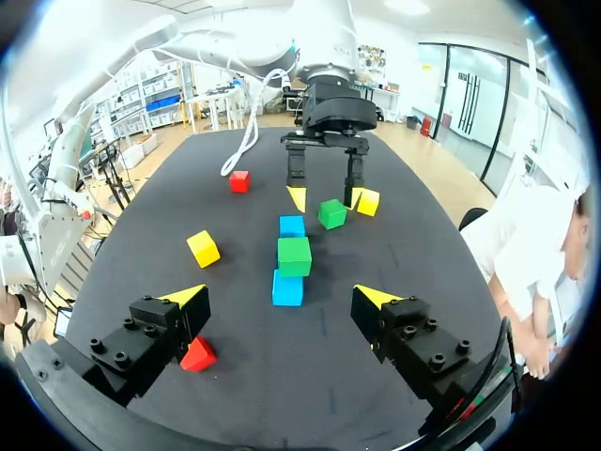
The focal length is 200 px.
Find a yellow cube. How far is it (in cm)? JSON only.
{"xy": [201, 243], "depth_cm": 22.6}
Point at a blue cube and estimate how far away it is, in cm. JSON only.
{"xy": [286, 293], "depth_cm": 18.5}
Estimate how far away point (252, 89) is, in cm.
332.0
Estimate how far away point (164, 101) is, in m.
3.13
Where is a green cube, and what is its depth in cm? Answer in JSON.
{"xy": [293, 249], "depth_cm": 18.6}
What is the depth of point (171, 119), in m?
3.54
